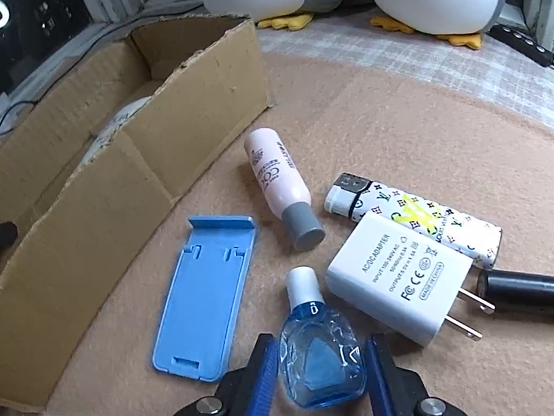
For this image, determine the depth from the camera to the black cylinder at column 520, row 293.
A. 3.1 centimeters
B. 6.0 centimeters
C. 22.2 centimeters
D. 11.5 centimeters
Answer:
D
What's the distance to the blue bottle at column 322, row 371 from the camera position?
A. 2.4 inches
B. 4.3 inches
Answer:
B
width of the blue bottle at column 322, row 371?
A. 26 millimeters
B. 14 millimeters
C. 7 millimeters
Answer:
A
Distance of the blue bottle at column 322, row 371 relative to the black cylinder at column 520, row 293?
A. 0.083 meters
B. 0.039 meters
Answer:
A
